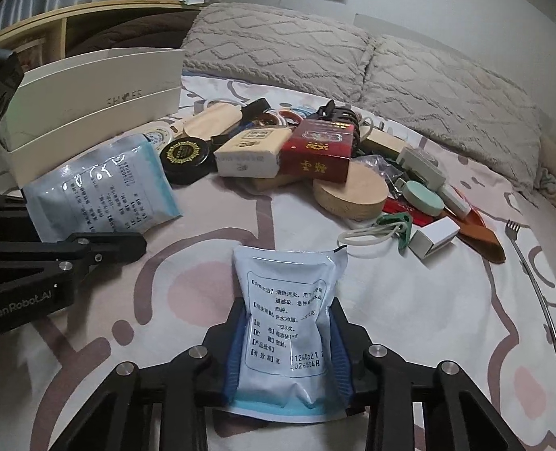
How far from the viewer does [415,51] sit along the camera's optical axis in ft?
1.875

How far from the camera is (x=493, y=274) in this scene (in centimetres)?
17.2

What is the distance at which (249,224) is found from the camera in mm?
169

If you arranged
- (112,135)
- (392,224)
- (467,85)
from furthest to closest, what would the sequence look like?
(467,85)
(112,135)
(392,224)

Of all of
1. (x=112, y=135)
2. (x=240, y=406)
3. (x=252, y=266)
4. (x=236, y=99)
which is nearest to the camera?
(x=240, y=406)

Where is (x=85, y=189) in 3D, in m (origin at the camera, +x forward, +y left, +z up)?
(0.112, 0.112, 0.023)

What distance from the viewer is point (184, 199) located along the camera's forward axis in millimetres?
187

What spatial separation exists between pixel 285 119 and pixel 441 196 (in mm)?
218

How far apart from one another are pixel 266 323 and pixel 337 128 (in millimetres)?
200

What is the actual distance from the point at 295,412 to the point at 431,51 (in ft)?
3.119

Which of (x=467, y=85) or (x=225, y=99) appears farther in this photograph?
(x=467, y=85)

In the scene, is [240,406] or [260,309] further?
[260,309]

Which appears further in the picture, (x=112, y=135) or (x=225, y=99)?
(x=225, y=99)

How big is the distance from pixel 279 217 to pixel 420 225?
0.463ft

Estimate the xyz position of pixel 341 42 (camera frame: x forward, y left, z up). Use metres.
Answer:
(0.617, -0.192, 0.590)

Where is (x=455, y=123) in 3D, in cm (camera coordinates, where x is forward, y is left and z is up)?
(53.9, -50.2, 30.6)

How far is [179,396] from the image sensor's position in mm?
54

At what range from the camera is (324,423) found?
0.258ft

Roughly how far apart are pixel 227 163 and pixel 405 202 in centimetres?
17.6

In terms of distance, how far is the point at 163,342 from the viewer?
0.098 metres

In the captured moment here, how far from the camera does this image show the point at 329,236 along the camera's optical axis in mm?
176

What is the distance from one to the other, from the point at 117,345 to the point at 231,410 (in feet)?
0.208

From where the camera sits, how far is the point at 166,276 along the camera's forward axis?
128 millimetres
